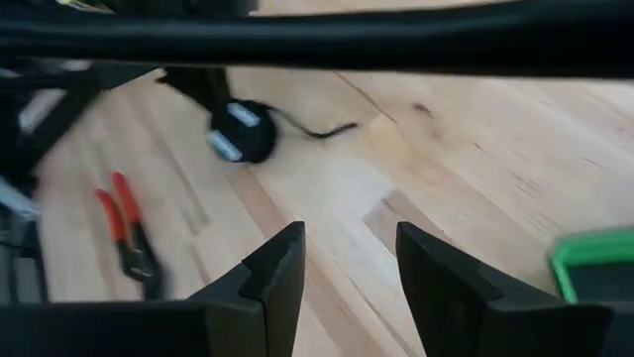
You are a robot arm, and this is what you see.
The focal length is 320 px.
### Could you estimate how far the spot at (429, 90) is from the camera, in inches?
It's 12.3 in away.

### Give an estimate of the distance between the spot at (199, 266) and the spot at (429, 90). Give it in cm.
I get 30.8 cm.

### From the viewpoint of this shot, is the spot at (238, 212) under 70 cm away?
Yes.

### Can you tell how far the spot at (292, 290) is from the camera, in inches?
It's 3.2 in away.

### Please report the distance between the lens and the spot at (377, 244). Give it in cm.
Roughly 28.1 cm.

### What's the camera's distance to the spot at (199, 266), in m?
0.357 m, roughly.

